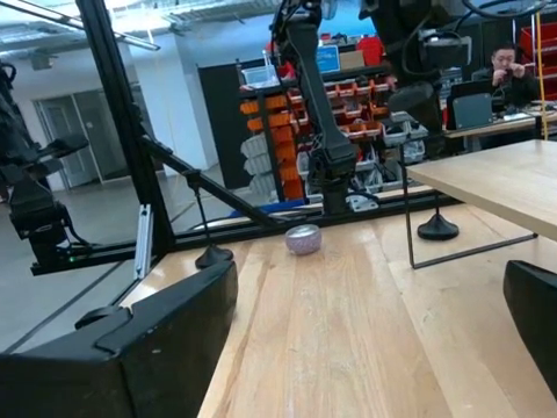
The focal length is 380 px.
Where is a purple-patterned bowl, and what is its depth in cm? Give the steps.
Position in the image: (303, 239)
Endpoints: (286, 239), (320, 239)
Span in the image = 320 − 286 = 34 px
Physical span ≈ 5.9 cm
Distance = focal length × physical span ÷ span in the image = 380 × 5.9 ÷ 34 = 65.9 cm
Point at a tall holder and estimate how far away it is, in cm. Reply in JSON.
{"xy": [438, 230], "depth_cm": 62.1}
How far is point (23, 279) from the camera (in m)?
3.211
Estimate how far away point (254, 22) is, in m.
4.821
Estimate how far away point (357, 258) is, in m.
0.600
